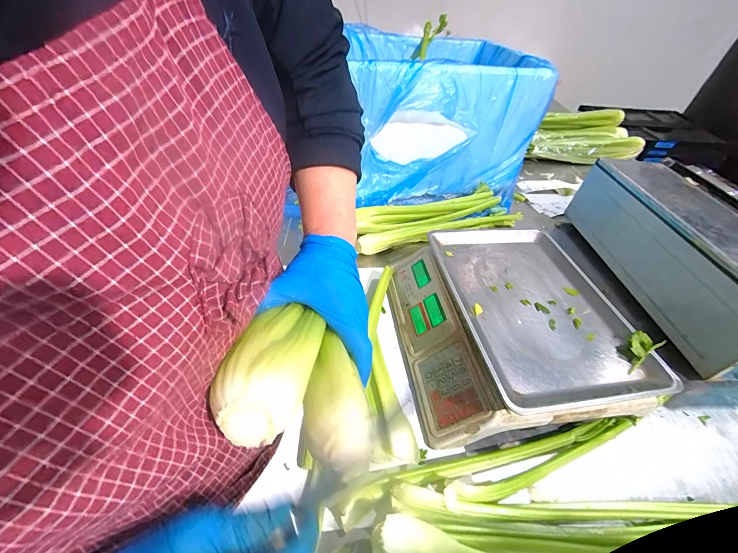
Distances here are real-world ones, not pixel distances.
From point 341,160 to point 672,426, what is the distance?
62.4cm

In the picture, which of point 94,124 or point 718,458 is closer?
point 94,124

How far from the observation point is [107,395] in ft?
0.426

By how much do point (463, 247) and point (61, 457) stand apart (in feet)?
1.871

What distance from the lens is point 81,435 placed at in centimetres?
12.1

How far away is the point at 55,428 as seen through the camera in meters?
0.115

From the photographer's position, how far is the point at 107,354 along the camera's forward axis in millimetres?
129

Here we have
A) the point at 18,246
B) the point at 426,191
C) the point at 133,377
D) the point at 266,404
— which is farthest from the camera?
the point at 426,191

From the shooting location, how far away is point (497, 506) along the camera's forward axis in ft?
1.267

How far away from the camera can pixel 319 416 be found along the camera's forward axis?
219 mm

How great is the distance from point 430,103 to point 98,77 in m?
0.679

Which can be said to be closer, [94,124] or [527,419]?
[94,124]

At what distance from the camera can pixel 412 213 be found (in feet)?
2.640

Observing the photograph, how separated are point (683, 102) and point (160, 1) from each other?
248.6 cm

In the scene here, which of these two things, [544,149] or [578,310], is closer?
[578,310]

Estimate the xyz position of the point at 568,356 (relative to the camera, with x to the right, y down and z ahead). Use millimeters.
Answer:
(272, 110, 449)

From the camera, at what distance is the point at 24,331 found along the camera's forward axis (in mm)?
110

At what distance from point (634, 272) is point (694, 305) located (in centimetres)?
13.4

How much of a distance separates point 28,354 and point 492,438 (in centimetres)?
49.6

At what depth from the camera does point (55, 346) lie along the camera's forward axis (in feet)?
0.384

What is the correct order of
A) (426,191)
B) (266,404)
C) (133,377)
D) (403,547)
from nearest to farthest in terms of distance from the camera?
1. (133,377)
2. (266,404)
3. (403,547)
4. (426,191)

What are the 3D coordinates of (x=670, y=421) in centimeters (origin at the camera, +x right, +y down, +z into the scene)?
(46.3, 22.3, 50.8)

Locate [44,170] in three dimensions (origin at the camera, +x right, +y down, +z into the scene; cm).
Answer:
(-9.8, -3.2, 9.9)
